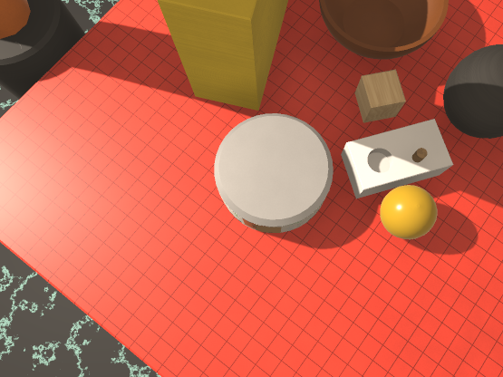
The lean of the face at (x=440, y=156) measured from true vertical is 90°.
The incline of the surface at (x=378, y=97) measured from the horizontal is 0°.
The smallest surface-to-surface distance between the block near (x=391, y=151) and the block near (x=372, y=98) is 0.02 m.
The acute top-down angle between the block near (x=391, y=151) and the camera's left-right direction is 15°.
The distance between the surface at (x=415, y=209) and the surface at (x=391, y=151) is 0.05 m.
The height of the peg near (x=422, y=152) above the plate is 0.01 m.
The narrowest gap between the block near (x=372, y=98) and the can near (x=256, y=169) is 0.05 m.
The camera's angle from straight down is 17°.
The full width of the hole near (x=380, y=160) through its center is 0.02 m.
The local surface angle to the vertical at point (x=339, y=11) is 53°.
